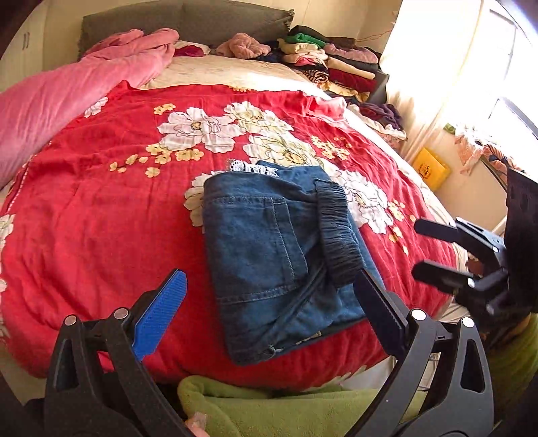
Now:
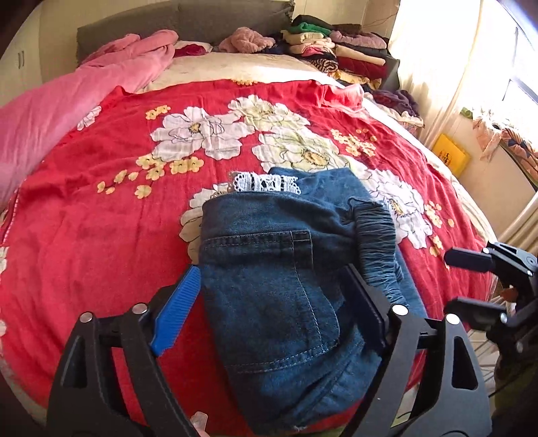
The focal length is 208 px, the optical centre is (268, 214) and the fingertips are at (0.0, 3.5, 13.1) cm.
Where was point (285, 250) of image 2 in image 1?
[268, 208]
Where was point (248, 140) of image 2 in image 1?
[240, 139]
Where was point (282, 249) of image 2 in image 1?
[265, 207]
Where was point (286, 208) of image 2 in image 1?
[268, 183]
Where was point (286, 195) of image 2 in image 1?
[268, 175]
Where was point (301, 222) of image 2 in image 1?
[278, 193]
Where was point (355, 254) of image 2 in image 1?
[315, 212]
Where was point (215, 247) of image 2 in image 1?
[215, 204]
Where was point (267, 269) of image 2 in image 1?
[254, 223]
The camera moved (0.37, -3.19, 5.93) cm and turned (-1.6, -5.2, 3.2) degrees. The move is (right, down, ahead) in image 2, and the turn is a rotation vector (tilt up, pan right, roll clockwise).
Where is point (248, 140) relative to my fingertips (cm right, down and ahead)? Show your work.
Same point in image 1: (240, 139)
Lens distortion: small
Without the rotation = (240, 139) rotated by (1.6, 5.2, -3.2) degrees = (255, 134)
Parallax in x = 255 − 248 = 7 px, too small to triangulate
Depth by eye ≈ 28.9 cm
Right of the camera ≈ -2.9 cm
Down from the camera ≈ -10.8 cm
Offset = (right, down, depth) − fingertips = (-2.9, -10.8, 28.9) − (0.0, 3.5, 13.1) = (-2.9, -14.3, 15.8) cm
If I closed now, would that point be between the fingertips? no
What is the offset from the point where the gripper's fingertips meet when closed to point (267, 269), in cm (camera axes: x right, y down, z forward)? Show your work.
Same point in image 1: (254, 223)
Lens distortion: small
Without the rotation = (254, 223) rotated by (1.6, 5.2, -3.2) degrees = (273, 217)
Parallax in y = 217 − 269 = -52 px
Pixels from centre = 217 − 214 = 3 px
Depth = (focal length × move down − pixels from centre × move ahead) / parallax = (208 × (-3.19) − 3 × 5.93) / (-52) = (-663.52 − 17.79) / (-52) = -681.31 / (-52) = 13.1 cm
Right of the camera = (x − centre x) × depth / focal length = (267 − 268) × 13.1 / 208 = -0.1 cm
Down from the camera = (y − centre y) × depth / focal length = (269 − 214) × 13.1 / 208 = 3.5 cm
Offset = (right, down, depth) − fingertips = (-0.1, 3.5, 13.1) − (0.0, 3.5, 13.1) = (-0.1, 0.0, 0.0) cm
If I closed now, would that point be between the fingertips? yes
